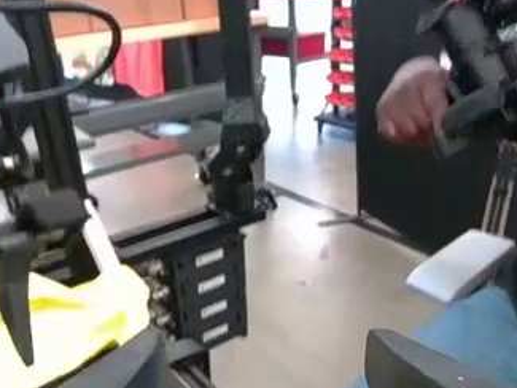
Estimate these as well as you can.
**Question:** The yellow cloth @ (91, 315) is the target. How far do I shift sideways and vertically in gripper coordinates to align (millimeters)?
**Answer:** 137 mm left, 156 mm down

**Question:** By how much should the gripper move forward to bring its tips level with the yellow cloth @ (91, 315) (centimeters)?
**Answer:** 36.1 cm

